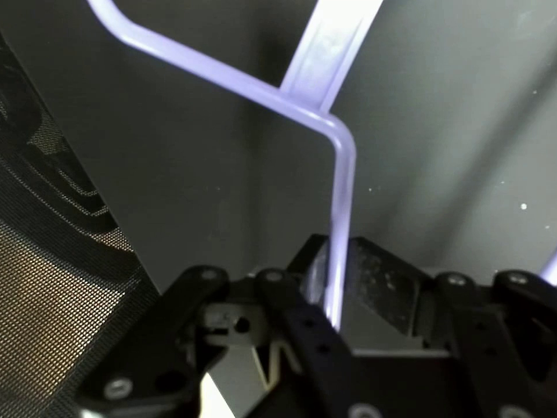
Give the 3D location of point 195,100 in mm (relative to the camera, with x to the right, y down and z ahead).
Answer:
(-47, -60, 236)

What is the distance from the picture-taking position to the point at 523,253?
0.222m

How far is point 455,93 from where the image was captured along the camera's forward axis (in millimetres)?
209

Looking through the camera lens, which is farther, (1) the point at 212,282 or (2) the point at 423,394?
(1) the point at 212,282

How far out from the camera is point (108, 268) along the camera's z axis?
0.374 meters

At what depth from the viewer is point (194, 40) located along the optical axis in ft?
0.747

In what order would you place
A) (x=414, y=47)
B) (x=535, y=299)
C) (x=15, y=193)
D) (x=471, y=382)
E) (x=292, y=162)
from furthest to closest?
1. (x=15, y=193)
2. (x=292, y=162)
3. (x=414, y=47)
4. (x=535, y=299)
5. (x=471, y=382)

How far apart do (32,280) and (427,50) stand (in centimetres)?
33.9

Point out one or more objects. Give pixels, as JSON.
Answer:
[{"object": "hanger", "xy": [343, 191]}]

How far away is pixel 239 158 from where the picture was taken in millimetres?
239

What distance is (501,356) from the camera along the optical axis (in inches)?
3.43

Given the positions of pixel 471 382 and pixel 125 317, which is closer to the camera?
pixel 471 382

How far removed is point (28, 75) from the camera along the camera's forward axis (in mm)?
253

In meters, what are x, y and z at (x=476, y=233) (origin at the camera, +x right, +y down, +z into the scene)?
(0.101, 0.013, 0.224)

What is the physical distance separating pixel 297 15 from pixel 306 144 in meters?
0.064

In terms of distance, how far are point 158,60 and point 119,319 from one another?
0.214 meters

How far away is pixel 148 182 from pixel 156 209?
17 millimetres

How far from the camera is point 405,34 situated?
0.681 feet
